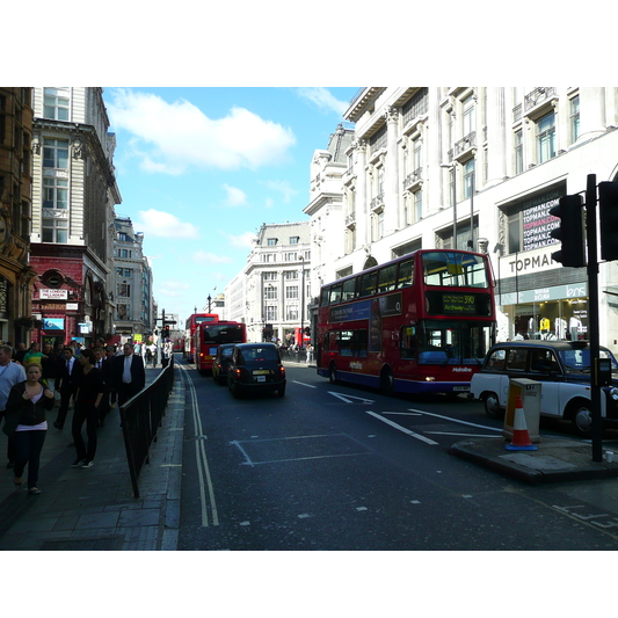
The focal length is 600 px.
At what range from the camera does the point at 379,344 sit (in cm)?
1898

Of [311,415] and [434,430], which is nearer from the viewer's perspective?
[434,430]

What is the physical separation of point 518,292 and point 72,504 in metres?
25.4

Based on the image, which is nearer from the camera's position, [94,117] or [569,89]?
[569,89]

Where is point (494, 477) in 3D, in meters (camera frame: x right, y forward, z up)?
(2.28, 7.31, -2.07)

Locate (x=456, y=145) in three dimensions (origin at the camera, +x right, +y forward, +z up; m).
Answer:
(8.52, 34.73, 9.45)

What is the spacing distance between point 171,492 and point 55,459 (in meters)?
3.41

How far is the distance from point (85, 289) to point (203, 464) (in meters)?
37.3

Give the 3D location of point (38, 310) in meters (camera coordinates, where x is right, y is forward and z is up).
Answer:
(-18.24, 40.70, -0.08)

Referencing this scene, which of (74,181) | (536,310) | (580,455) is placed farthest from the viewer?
(74,181)

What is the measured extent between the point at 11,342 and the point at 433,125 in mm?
26681

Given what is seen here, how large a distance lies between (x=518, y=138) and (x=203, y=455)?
25367 mm

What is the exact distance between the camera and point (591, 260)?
757 cm

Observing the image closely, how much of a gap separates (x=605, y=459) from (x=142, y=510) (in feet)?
18.6

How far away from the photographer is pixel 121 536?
523cm

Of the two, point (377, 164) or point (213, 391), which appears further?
point (377, 164)

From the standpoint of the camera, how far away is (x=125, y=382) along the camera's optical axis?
12972 millimetres

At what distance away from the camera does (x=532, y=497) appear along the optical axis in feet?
20.6

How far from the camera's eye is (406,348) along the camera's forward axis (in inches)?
666

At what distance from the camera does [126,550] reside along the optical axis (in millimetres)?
4875

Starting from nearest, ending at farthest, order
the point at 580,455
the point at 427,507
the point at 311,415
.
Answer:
the point at 427,507, the point at 580,455, the point at 311,415

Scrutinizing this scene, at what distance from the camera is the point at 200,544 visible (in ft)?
16.8

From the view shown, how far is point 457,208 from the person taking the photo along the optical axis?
3410 centimetres
